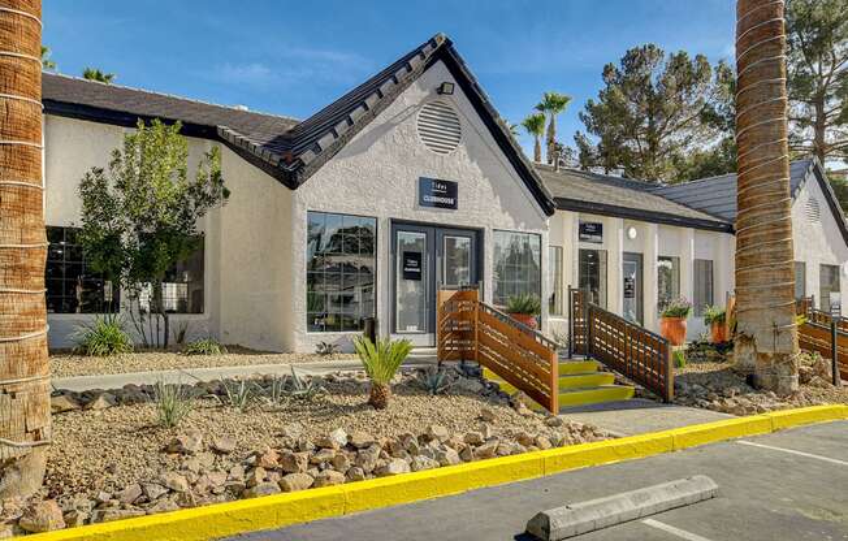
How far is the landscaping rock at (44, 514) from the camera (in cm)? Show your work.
Opposite edges: (18, 522), (65, 522)
Actual size: about 31.3 cm
Size in pixels = 65 - 18 = 47 px
Focal length: about 610 px
Distance from the camera = focal length * actual size / size in pixels = 610 * 31.3 / 47 = 406.2 cm
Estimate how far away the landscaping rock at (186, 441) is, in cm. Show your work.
Opposite edges: (166, 444), (202, 444)
Actual size: about 31.0 cm
Size in pixels = 202 - 166 = 36 px
Distance from the camera = focal length * actual size / size in pixels = 610 * 31.0 / 36 = 525.3 cm
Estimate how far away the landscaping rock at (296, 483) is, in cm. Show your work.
Opposite edges: (279, 484), (313, 478)
Actual size: about 28.3 cm
Size in pixels = sqrt((313 - 279)^2 + (484 - 478)^2) = 35 px
Distance from the camera = focal length * actual size / size in pixels = 610 * 28.3 / 35 = 493.2 cm
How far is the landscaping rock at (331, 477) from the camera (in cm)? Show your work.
Opposite edges: (314, 480), (344, 475)
Actual size: about 25.6 cm
Size in pixels = sqrt((344 - 314)^2 + (480 - 475)^2) = 30 px
Distance from the camera = focal length * actual size / size in pixels = 610 * 25.6 / 30 = 520.5 cm
